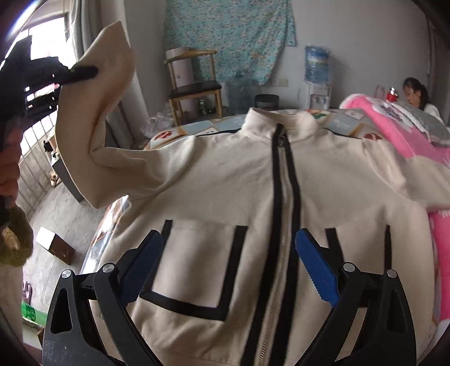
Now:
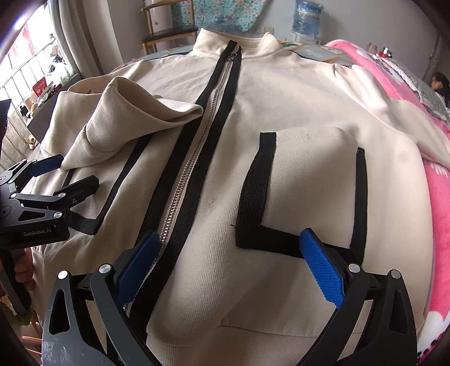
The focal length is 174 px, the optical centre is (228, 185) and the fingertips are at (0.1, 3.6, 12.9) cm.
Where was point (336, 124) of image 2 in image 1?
[372, 211]
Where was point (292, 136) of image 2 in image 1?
[347, 231]
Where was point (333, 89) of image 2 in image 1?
[365, 169]
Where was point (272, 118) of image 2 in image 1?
[330, 212]
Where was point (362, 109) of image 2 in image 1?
[388, 188]
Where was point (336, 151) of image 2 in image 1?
[374, 237]
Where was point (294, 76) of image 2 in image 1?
[335, 161]
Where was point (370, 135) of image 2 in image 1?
[394, 212]
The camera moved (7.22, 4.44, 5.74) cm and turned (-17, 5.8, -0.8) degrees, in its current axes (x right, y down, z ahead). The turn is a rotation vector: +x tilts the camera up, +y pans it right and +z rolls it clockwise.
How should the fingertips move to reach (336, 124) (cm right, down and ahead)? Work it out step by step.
Same point in image 1: (372, 211)
Lens distortion: too large to triangulate
Estimated depth ≈ 15.2 cm
Right of the camera ≈ 11.6 cm
Down from the camera ≈ -6.5 cm
From the fingertips = (right, down, depth) - fingertips = (11.6, -6.5, 15.2) - (0.1, 3.6, 12.9) = (11.5, -10.1, 2.3) cm
Is that point where the fingertips would close? no
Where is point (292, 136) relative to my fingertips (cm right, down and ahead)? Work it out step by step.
Same point in image 1: (347, 231)
Lens distortion: too large to triangulate
Estimated depth ≈ 14.0 cm
Right of the camera ≈ 5.5 cm
Down from the camera ≈ -4.2 cm
From the fingertips = (right, down, depth) - fingertips = (5.5, -4.2, 14.0) - (0.1, 3.6, 12.9) = (5.4, -7.8, 1.1) cm
Is that point where the fingertips would close? no
